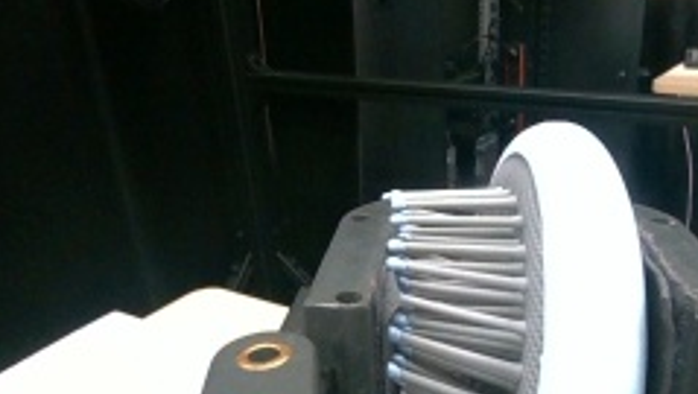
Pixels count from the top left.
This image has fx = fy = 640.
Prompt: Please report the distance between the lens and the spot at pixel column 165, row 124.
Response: approx. 1.48 m

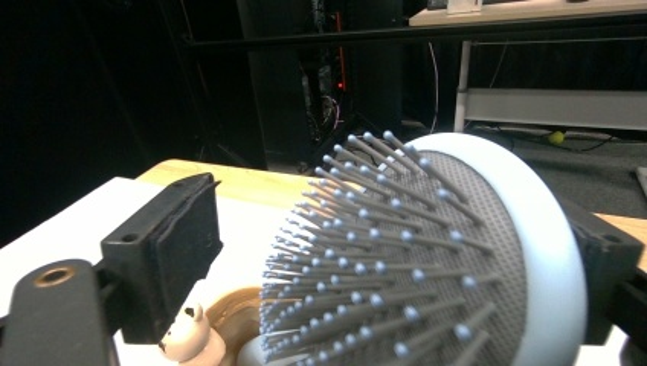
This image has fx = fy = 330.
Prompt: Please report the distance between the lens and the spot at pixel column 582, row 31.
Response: approx. 0.75 m

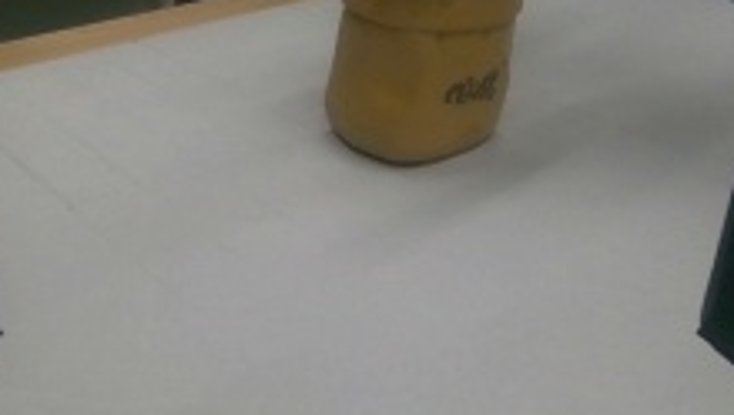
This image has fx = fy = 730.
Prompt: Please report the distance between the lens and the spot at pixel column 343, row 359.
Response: approx. 0.22 m

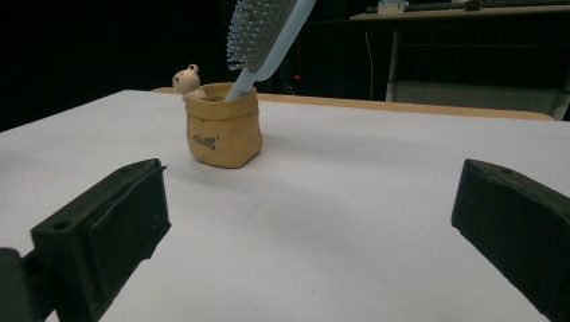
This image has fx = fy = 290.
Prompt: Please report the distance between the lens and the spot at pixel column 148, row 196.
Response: approx. 0.08 m

